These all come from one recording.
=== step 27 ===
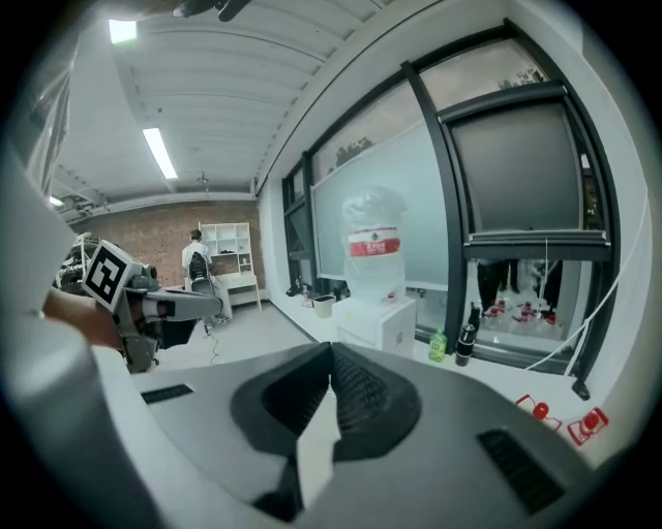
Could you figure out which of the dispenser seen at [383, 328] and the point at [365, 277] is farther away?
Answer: the point at [365, 277]
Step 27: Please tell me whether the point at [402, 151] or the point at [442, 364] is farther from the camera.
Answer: the point at [402, 151]
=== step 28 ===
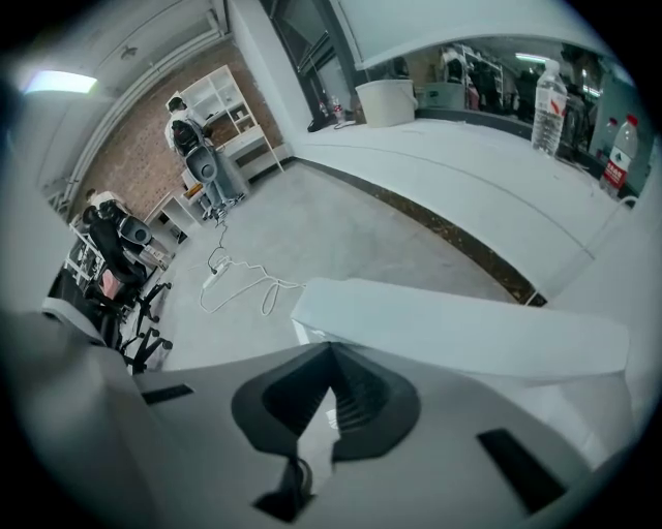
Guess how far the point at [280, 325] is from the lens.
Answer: about 0.56 meters
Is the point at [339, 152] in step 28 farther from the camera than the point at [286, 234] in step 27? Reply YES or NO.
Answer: NO
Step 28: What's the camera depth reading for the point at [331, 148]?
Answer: about 1.00 meters
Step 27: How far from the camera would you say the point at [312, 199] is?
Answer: about 2.06 meters
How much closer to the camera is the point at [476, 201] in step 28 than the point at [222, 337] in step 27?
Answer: 1.54 meters
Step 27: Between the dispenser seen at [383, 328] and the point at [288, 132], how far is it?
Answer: about 2.38 meters
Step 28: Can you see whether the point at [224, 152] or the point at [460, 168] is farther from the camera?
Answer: the point at [224, 152]
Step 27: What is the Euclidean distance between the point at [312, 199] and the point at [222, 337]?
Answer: about 2.41 meters
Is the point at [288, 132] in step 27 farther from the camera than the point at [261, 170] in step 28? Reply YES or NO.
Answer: NO
